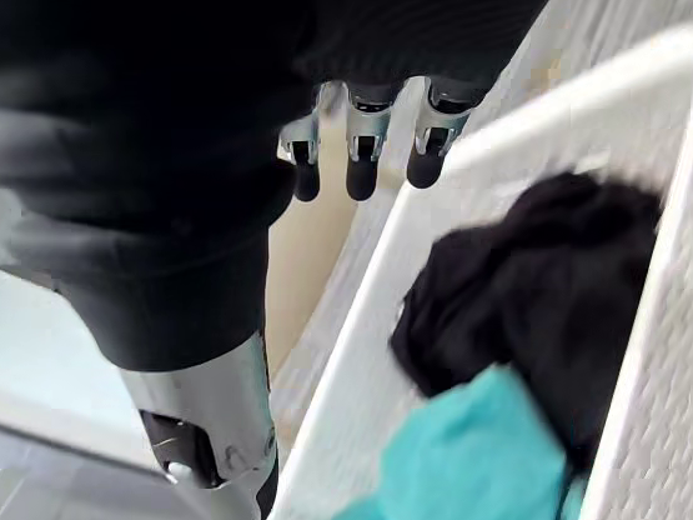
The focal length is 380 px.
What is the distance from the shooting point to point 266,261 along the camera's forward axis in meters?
0.07

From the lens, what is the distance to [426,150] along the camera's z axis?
158 millimetres

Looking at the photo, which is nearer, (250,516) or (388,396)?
(250,516)

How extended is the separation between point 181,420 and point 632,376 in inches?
7.34

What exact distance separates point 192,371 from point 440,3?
0.08m

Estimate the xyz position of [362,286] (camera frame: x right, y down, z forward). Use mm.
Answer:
(16, 27, 381)

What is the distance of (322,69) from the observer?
7.6 cm

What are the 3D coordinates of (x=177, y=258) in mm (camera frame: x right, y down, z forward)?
(-24, 0, 53)

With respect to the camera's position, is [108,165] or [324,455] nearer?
[108,165]

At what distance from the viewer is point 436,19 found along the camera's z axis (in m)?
0.07

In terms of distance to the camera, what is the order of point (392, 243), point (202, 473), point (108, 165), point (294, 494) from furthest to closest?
point (392, 243), point (294, 494), point (202, 473), point (108, 165)

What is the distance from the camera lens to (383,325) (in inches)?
14.61

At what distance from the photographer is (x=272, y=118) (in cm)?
6.3

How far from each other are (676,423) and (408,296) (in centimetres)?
21.9

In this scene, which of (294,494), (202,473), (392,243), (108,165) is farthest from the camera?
(392,243)

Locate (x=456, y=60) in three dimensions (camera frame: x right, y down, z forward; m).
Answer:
(0.024, -0.043, 0.087)

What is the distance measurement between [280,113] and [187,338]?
0.04m

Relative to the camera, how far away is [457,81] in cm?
10.3

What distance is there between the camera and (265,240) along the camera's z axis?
69 millimetres

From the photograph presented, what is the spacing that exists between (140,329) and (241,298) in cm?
1.8

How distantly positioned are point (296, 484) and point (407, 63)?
31.9 cm

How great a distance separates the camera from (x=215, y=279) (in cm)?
5.9

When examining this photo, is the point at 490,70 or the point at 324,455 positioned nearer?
the point at 490,70
